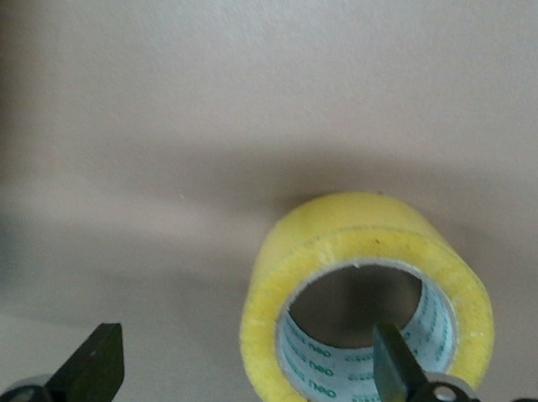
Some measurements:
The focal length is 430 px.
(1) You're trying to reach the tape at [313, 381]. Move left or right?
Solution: Right
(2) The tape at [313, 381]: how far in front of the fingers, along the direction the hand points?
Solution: Roughly 37 mm
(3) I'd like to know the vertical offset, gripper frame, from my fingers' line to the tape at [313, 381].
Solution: 43 mm down
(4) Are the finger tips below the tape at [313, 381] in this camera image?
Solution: No
